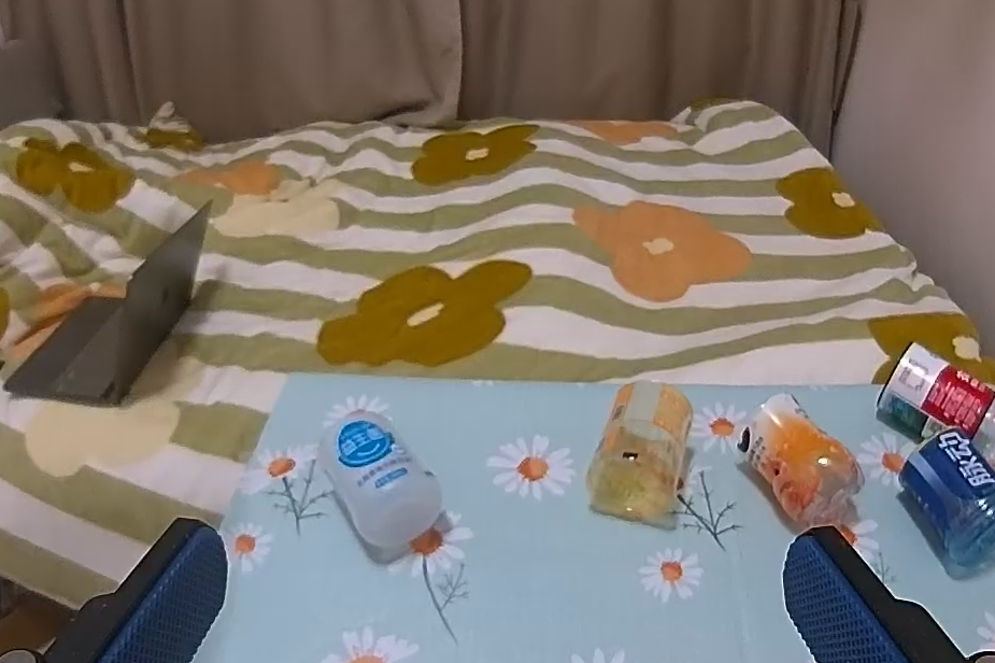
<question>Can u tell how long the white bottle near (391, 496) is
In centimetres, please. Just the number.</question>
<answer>9.1</answer>
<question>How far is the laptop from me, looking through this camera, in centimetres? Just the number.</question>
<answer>83.0</answer>
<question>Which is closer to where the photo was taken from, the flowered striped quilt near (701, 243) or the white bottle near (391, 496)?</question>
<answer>white bottle</answer>
